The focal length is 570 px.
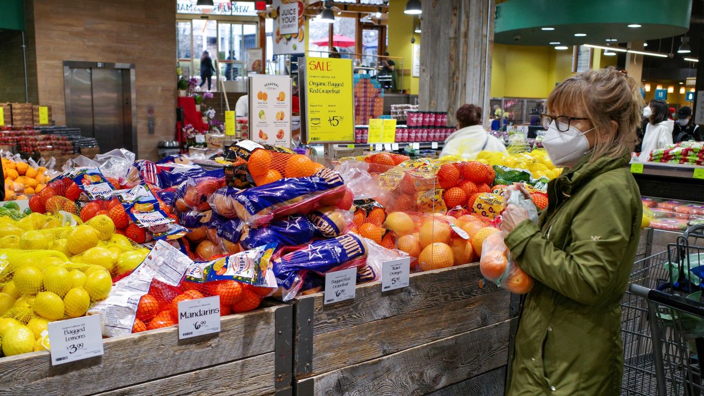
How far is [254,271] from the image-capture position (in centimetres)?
164

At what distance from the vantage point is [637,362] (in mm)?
2242

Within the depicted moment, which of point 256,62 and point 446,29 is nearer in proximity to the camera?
point 446,29

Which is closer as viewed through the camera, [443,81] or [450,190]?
[450,190]

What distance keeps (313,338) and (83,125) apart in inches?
373

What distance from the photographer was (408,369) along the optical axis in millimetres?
2113

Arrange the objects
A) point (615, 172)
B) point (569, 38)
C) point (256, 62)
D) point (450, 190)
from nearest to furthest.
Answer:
point (615, 172) < point (450, 190) < point (569, 38) < point (256, 62)

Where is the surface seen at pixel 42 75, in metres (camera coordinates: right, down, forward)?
(-5.01, -1.99, 9.21)

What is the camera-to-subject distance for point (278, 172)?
6.77 ft

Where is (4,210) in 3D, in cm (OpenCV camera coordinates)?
(-154, 6, 252)

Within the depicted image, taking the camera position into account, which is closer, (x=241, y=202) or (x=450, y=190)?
(x=241, y=202)

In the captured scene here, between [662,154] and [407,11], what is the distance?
26.8ft

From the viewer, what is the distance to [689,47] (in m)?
15.3

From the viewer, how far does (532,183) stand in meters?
2.88

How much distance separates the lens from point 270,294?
171 centimetres

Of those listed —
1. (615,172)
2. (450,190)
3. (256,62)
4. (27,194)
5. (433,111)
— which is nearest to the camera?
(615,172)

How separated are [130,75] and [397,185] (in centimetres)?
897

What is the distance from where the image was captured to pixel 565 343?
1.68 metres

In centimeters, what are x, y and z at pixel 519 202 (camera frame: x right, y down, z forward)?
(52, 1, 178)

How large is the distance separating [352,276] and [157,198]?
841 millimetres

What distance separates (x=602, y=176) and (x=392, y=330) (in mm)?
886

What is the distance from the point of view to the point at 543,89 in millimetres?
19328

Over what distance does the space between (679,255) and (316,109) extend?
2.17 m
